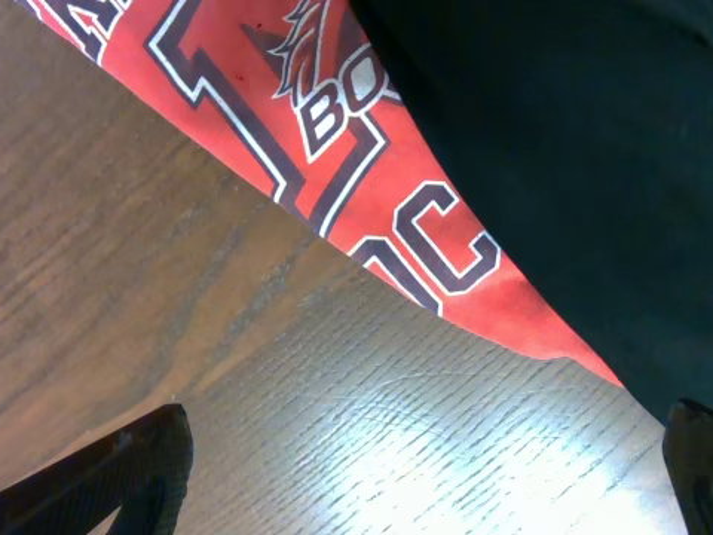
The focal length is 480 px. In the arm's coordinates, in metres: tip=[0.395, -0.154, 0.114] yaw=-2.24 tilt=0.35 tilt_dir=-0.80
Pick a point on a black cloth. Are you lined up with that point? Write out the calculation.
Black cloth: pixel (663, 134)
Spot straight below the gripper: (412, 320)
Offset right in the picture ~ 0.102 m
Offset up in the picture ~ 0.081 m
Picture right, in the arm's axes = (cos(yaw), sin(yaw)) = (cos(-2.24), sin(-2.24)) = (-0.620, -0.784)
Picture up, in the arm's axes = (-sin(yaw), cos(yaw)) = (0.784, -0.620)
Move = offset right * picture right + offset up * picture up = 0.102 * (-0.620, -0.784) + 0.081 * (0.784, -0.620) = (0.000, -0.130) m
Target = tip + move = (0.395, -0.154) + (0.000, -0.130) = (0.395, -0.284) m
Length of the move = sqrt(0.000**2 + (-0.130)**2) = 0.130 m
Lined up (within 0.02 m)? 0.130 >= 0.02, so no
